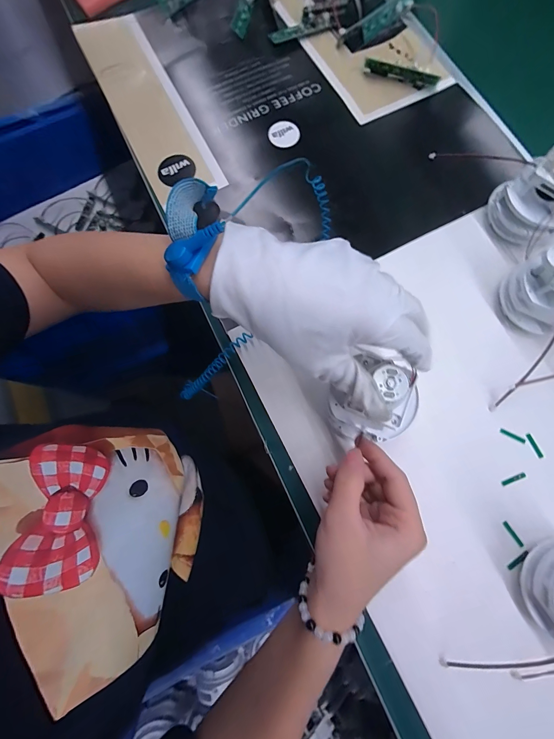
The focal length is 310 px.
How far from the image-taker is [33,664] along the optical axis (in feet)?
0.577

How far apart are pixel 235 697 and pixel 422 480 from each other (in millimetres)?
227

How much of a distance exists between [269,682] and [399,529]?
0.142m

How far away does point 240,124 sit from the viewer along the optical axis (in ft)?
1.162

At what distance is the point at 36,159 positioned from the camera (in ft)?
2.155

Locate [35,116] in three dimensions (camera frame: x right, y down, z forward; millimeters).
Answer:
(-466, -489, 603)

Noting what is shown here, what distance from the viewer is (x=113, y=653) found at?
0.192 m

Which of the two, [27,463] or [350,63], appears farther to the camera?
[350,63]

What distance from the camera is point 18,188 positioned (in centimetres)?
71.1

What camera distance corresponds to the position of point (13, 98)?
0.742 meters

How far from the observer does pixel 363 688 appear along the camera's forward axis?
1.467ft

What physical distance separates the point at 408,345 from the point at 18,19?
1.055 meters

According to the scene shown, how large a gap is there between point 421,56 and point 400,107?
58 mm

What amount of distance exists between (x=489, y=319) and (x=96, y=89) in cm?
77.9

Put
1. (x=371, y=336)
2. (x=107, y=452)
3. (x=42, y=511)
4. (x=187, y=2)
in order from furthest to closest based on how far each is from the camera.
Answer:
1. (x=187, y=2)
2. (x=107, y=452)
3. (x=42, y=511)
4. (x=371, y=336)

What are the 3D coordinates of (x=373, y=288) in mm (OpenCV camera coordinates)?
(52, -44, 169)

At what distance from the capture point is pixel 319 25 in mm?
383

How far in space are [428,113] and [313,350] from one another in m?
0.395

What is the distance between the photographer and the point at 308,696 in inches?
7.81

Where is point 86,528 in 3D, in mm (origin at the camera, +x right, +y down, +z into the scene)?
(-135, 112, 221)

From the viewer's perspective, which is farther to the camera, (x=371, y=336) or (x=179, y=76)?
(x=179, y=76)

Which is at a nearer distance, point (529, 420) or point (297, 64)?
point (529, 420)

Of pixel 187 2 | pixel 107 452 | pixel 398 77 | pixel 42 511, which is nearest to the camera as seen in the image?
pixel 42 511
